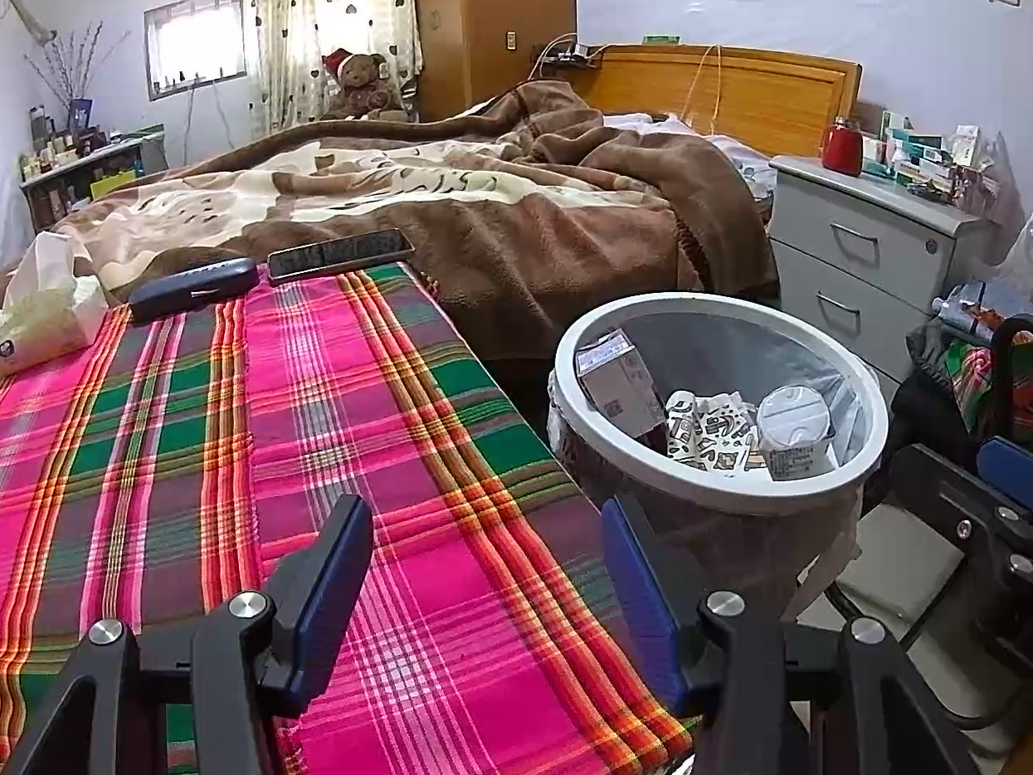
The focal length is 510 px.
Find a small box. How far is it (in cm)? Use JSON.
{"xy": [618, 380], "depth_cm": 28.2}
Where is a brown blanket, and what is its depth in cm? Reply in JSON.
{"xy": [498, 206], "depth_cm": 81.0}
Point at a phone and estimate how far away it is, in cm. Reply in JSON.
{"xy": [340, 255], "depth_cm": 51.7}
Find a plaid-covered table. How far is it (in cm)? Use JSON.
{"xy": [124, 496], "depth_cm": 23.8}
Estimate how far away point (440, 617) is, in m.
0.186
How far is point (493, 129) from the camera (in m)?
1.571
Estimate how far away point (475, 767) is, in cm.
13.3
